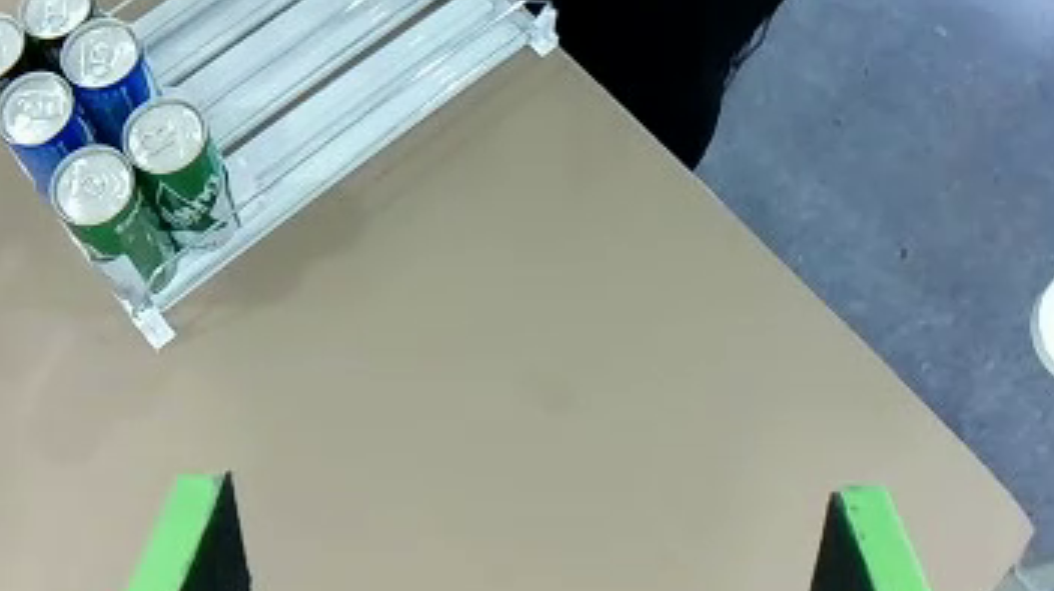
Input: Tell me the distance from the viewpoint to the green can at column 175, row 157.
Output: ~617 millimeters.
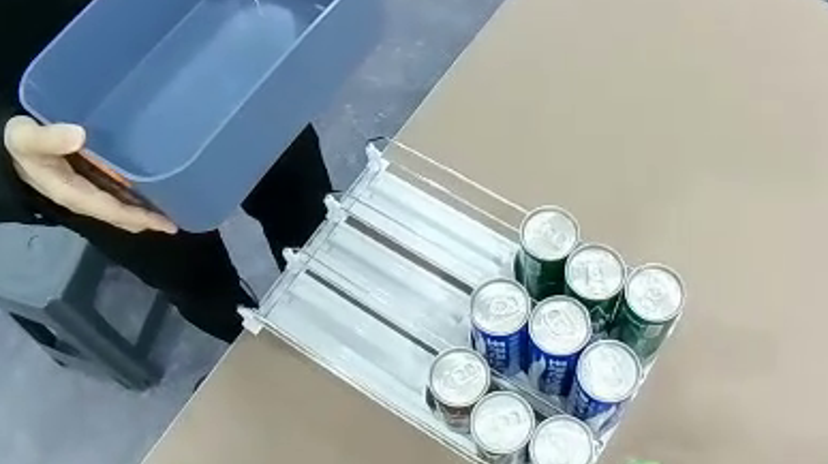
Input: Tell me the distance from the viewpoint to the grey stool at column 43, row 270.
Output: ~1423 millimeters.
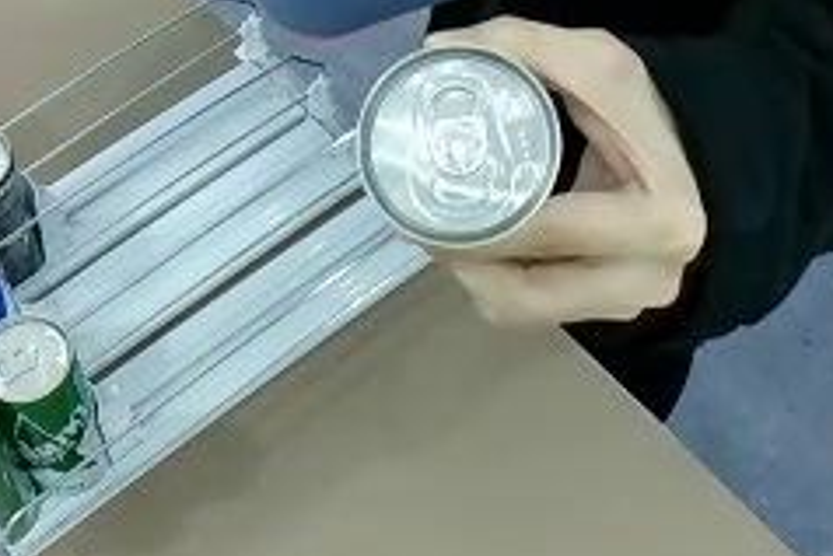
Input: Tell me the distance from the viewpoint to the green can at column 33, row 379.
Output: ~618 millimeters.
